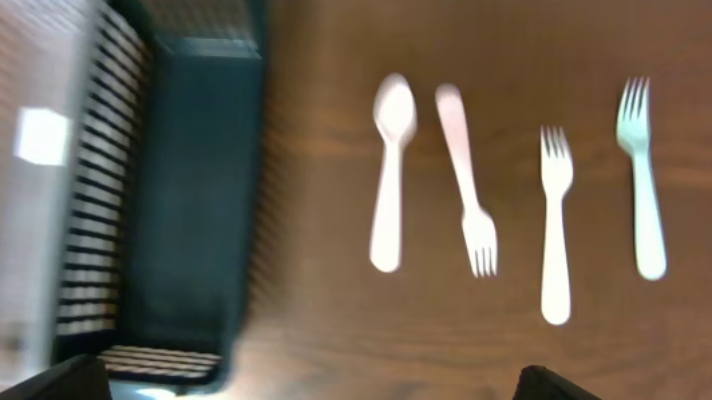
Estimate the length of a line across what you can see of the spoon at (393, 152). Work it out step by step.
Physical size ≈ 17.3 cm
Endpoints: (390, 272), (396, 74)
Size in the image = √((396 - 390)² + (272 - 74)²) = 198 px
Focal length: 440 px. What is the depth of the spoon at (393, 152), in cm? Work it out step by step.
Distance = focal length · physical size / size in the image = 440 · 17.3 / 198 = 38.4 cm
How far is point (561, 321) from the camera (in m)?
0.352
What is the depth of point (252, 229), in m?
0.370
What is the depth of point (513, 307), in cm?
35.4
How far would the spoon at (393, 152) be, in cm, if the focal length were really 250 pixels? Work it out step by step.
Distance = focal length · physical size / size in the image = 250 · 17.3 / 198 = 21.8 cm
